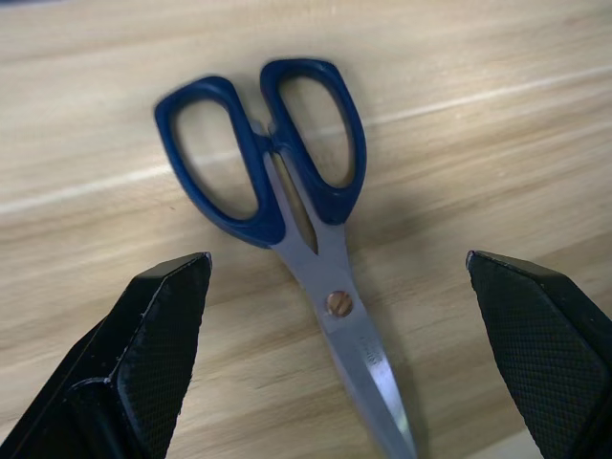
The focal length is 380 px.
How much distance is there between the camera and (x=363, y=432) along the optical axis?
5.53 inches

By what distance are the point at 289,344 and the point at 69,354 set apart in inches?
3.51

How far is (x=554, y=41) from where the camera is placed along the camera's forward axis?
0.634 feet

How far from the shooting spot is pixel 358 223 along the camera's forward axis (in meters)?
0.157

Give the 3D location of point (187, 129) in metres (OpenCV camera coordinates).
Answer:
(-0.050, -0.043, 0.157)

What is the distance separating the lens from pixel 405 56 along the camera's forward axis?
0.583 ft

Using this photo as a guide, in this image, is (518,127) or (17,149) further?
(518,127)

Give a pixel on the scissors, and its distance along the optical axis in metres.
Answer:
(286, 190), 0.155 metres

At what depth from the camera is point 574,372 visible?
6.4cm

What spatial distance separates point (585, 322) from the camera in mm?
66

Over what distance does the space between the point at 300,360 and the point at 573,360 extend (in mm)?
95

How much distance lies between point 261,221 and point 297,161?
30 mm

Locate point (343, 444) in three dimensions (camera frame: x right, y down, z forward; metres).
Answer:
(0.014, 0.079, 0.139)

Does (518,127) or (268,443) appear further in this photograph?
(518,127)

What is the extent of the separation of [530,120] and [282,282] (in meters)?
0.145

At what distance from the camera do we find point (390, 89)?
17.2 centimetres

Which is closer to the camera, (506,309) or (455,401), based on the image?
(506,309)

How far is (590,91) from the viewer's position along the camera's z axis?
0.630 feet
